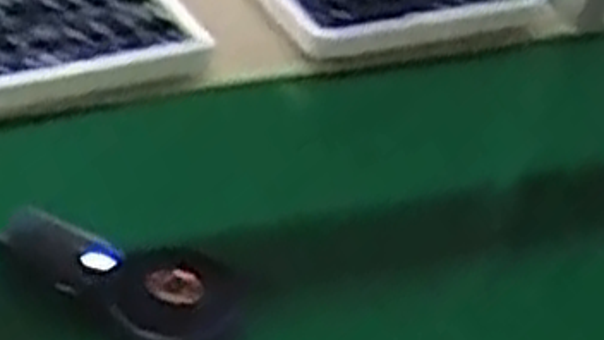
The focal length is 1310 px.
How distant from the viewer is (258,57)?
3.477ft

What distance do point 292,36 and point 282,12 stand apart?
0.024m

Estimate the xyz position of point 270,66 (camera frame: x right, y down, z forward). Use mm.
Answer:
(-26, -84, 1063)

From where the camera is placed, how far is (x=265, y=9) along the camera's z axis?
1.079 m

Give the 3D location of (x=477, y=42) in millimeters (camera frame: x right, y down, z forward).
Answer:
(146, -107, 1123)

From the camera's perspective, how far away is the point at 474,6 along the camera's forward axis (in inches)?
43.28

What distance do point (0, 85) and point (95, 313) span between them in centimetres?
21.8

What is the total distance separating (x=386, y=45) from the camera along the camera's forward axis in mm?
1075

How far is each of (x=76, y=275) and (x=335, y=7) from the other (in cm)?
36.1

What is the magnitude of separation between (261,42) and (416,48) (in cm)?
13.1

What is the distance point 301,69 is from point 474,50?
16.0 centimetres

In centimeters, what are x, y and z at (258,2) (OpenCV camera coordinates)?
(-3.6, -13.8, 108.5)

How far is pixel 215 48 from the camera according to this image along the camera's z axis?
3.415 feet

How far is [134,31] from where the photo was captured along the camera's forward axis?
1.020 meters

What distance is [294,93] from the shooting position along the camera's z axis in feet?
3.522

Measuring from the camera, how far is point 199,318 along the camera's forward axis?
850 millimetres

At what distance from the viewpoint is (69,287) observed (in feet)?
2.733

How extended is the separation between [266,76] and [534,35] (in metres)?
0.232
